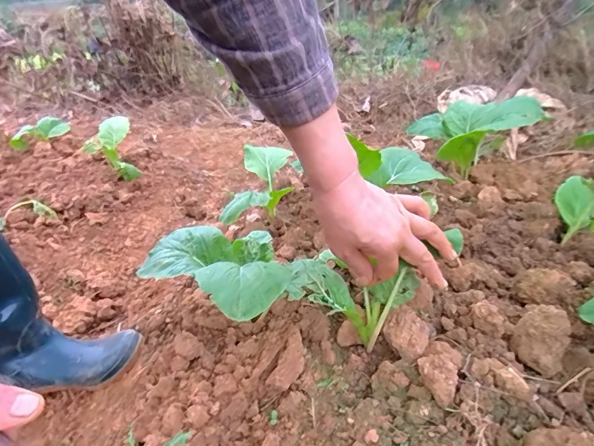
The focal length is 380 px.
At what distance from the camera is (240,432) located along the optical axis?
1.354 feet

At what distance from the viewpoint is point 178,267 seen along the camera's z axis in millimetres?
456

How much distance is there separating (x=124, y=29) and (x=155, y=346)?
153.4 cm

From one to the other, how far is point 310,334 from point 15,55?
7.743ft

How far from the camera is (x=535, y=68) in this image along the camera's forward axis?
110.1cm

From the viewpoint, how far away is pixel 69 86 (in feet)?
6.567

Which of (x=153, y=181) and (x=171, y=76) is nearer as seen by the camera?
(x=153, y=181)

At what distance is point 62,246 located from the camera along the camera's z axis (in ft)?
2.775

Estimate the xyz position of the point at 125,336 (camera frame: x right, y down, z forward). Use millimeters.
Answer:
(-265, 174, 585)

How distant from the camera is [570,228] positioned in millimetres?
587

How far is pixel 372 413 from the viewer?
383 mm

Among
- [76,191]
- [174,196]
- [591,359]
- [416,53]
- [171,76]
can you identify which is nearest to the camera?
[591,359]

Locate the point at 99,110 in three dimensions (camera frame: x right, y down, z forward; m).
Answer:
(-0.906, -0.514, 1.739)

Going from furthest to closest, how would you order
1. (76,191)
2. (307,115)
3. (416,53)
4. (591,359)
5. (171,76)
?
1. (171,76)
2. (416,53)
3. (76,191)
4. (591,359)
5. (307,115)

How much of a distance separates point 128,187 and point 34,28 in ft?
4.314

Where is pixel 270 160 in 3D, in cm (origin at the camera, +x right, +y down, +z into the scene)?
(-5.5, -13.0, 78.7)

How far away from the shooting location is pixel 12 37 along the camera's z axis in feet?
6.378

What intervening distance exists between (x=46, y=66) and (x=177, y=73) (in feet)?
2.720

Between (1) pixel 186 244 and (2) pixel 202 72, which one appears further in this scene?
(2) pixel 202 72

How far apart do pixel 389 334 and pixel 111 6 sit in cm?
176.7

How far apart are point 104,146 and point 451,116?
904mm

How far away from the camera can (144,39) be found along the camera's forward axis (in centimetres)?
161.1

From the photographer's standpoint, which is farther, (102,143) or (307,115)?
(102,143)
